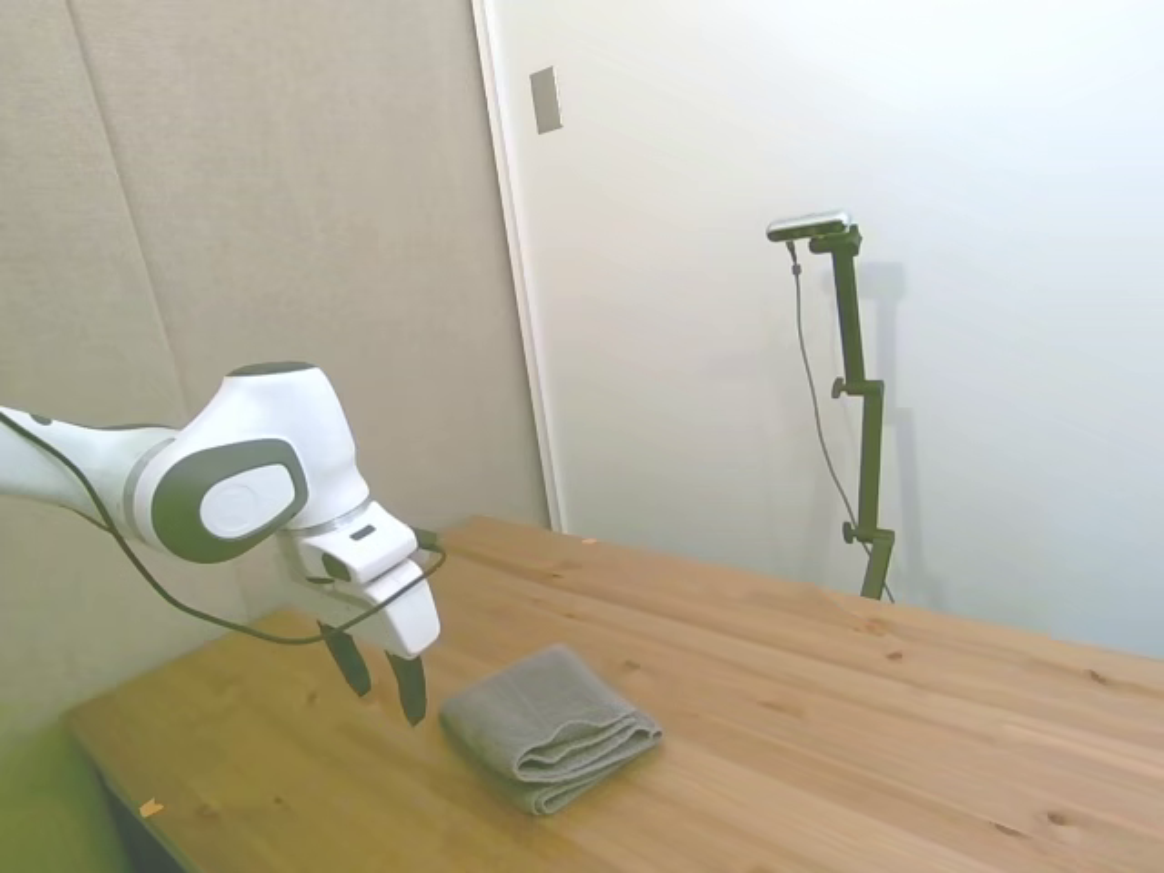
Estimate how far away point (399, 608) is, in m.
0.59
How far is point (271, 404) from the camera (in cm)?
55.7
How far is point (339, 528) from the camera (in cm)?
60.2
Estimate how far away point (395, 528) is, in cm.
61.4
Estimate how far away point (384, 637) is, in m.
0.62
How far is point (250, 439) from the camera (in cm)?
54.0
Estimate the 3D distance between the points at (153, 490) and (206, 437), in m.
0.05
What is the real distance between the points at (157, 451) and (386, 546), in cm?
18.4
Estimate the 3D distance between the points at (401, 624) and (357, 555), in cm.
6.8
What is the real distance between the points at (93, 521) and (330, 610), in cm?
20.5
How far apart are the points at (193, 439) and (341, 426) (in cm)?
11.2
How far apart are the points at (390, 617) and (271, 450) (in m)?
0.17
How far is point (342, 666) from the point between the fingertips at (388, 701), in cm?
5.8
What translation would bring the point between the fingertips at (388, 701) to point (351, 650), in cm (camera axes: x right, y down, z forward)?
-3.9, -4.7, 1.0
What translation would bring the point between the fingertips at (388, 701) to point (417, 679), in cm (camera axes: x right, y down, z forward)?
3.9, -3.6, -4.4
